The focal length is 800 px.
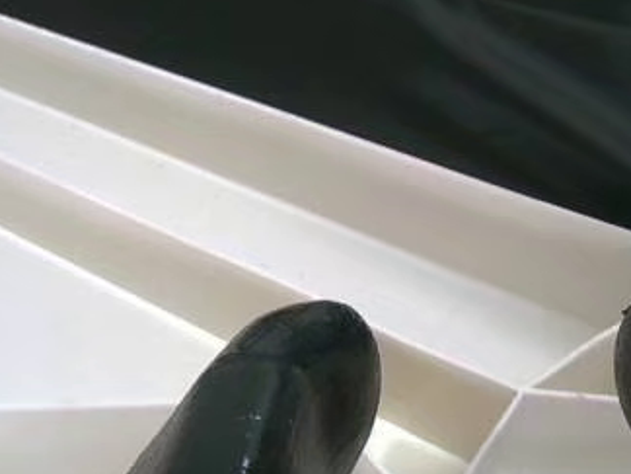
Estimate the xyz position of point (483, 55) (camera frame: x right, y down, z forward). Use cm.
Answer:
(6.4, -6.9, 30.0)

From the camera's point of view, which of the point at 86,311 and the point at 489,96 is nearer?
the point at 86,311

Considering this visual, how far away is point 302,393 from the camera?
0.246 feet

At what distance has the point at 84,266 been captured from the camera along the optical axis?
0.698 feet

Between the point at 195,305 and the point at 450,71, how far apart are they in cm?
14.3

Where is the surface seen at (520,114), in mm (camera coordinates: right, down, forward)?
(71, -43, 271)

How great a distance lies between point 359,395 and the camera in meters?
0.09

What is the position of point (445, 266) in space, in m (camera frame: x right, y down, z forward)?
(0.034, 0.007, 0.205)

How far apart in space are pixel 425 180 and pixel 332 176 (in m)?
0.03

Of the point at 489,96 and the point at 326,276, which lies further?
the point at 489,96

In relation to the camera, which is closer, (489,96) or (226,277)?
(226,277)

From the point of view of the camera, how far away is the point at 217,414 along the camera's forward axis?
0.228 feet

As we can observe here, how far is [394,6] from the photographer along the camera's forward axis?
33.1 cm

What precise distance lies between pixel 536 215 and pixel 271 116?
0.08 metres

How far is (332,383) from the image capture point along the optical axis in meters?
0.08

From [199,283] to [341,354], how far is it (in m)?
0.12

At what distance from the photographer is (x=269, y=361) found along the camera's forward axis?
78mm

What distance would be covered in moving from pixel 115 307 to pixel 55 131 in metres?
0.08

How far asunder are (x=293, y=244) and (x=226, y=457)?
151 millimetres

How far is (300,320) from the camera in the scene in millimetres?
91

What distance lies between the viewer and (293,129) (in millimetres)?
227
